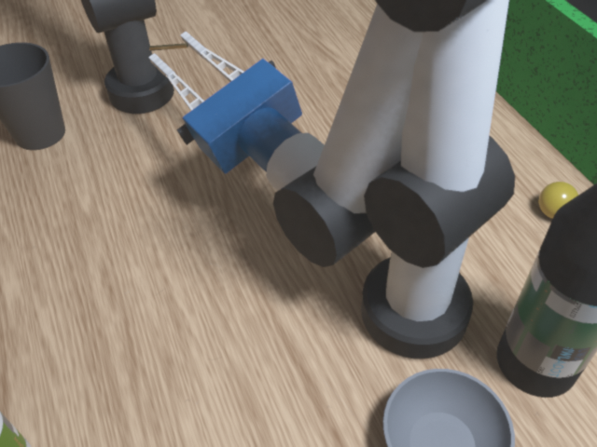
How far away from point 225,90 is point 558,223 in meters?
0.346

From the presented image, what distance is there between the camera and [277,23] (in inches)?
38.56

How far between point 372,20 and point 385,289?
28.2 centimetres

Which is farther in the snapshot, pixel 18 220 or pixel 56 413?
pixel 18 220

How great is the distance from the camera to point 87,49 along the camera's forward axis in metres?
0.941

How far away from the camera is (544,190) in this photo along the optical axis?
2.243ft

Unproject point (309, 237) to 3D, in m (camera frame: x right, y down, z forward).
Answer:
(0.009, 0.013, 0.541)

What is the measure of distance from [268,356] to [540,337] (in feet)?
0.814

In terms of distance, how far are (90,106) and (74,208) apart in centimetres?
19.0

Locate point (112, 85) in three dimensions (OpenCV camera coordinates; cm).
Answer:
(-24.6, -18.3, 82.3)

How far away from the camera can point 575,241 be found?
423mm

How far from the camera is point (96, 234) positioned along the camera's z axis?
27.54 inches

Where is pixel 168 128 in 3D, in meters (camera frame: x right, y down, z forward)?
(-0.171, -0.124, 0.816)

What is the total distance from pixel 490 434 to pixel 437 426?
0.044 meters

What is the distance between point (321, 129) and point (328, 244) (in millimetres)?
321

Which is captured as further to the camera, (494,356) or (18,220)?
(18,220)

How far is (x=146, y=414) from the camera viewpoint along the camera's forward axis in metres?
0.557

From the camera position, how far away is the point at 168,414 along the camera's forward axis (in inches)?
21.92

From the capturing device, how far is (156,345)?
1.980 feet

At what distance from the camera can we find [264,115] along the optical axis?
0.597m
